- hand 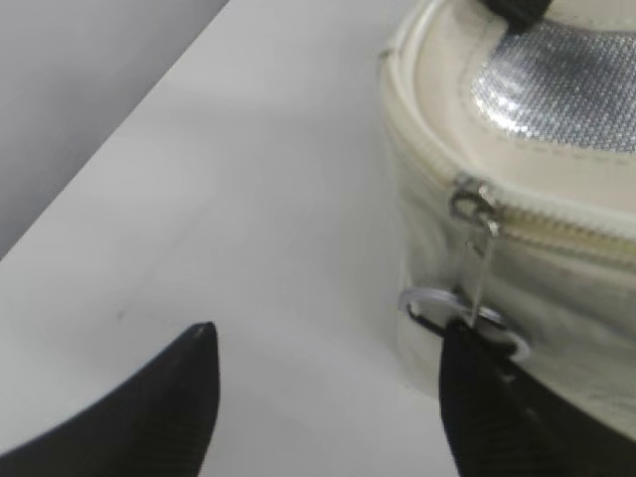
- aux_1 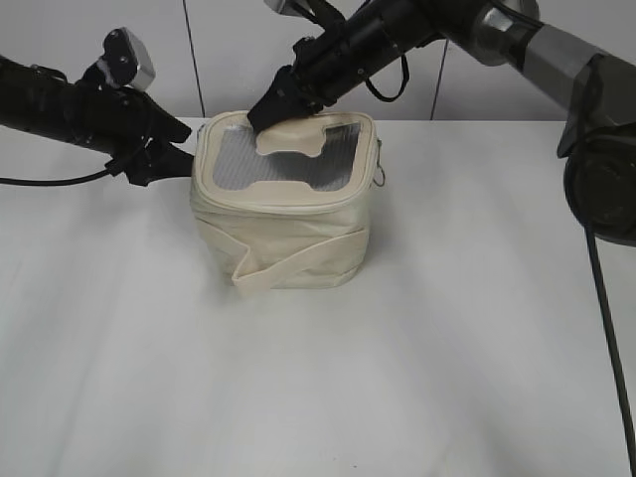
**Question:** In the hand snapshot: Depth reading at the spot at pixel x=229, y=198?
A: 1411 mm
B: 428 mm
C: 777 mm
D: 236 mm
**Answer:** D

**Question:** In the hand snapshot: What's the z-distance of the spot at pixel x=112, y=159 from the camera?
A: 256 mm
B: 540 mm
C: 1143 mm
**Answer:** A

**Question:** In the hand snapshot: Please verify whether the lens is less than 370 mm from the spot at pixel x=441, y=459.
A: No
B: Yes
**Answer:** B

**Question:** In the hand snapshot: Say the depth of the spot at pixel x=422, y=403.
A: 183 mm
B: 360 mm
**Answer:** A

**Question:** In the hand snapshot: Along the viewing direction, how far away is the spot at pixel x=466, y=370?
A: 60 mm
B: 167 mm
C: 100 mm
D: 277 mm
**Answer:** C

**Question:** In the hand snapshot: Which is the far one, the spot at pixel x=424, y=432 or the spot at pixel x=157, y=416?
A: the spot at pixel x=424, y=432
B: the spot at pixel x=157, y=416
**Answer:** A

